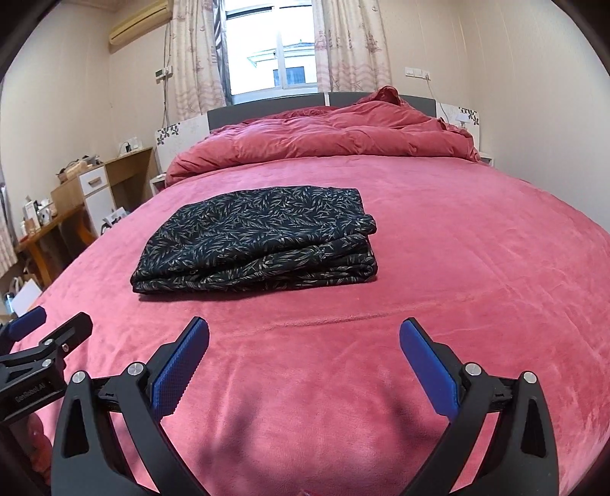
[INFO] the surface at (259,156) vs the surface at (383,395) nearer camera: surface at (383,395)
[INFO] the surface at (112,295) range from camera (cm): 26
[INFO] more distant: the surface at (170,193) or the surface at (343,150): surface at (343,150)
